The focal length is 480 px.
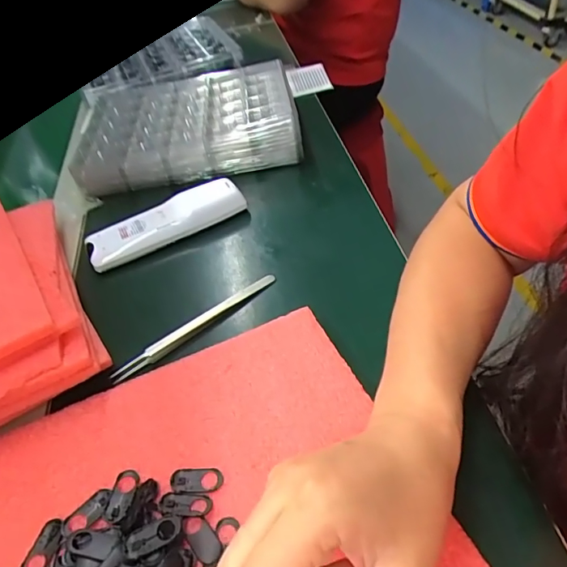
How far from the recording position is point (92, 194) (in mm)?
540

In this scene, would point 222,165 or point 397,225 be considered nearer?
point 222,165

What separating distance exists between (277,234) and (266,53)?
0.880 m

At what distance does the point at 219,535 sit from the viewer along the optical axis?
0.876ft

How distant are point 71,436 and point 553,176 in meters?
0.337

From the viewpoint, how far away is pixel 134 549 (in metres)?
0.255

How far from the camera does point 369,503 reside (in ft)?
0.610

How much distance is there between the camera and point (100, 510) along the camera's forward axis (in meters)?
0.281

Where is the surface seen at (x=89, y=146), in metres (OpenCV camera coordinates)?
(-0.232, -0.164, 0.568)

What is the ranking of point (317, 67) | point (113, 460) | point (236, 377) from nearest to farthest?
1. point (113, 460)
2. point (236, 377)
3. point (317, 67)

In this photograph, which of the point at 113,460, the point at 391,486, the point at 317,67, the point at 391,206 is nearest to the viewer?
the point at 391,486

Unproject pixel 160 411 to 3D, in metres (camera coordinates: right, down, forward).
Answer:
(-0.084, 0.088, 0.327)

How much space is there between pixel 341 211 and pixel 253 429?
25.2 centimetres

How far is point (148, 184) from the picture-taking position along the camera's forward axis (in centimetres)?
53.5

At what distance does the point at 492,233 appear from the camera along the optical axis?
31.8 centimetres

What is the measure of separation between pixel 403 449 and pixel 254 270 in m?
0.241

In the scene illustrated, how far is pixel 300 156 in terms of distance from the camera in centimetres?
53.7

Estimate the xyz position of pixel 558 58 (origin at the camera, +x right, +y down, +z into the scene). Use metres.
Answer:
(1.298, -1.061, 2.245)

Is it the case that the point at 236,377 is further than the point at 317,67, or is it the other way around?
the point at 317,67

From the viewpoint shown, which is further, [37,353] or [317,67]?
[317,67]

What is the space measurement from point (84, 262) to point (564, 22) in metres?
2.674

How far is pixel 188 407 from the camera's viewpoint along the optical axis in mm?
327

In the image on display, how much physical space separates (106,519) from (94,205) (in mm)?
356
